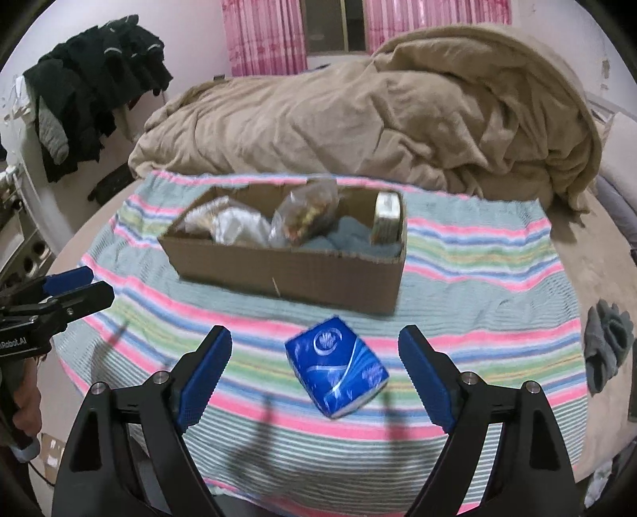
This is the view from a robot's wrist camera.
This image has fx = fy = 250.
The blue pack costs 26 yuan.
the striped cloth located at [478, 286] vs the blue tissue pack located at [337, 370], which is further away The striped cloth
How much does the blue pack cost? The blue pack costs 26 yuan.
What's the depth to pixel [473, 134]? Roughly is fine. Approximately 30 centimeters
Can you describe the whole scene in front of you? You are looking at a bed with a striped cloth spread over it, holding a brown box of assorted items and a blue plastic-wrapped pack. A tan blanket is heaped behind them, with pink curtains at a window and dark clothes hanging on the left. Your gripper's blue-padded jaws are in the foreground, and part of another gripper and a hand show at the left edge.
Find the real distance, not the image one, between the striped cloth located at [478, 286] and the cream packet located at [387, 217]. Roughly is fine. Approximately 14 centimeters
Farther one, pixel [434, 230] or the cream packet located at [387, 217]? Pixel [434, 230]
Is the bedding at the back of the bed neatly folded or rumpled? Rumpled and bunched up
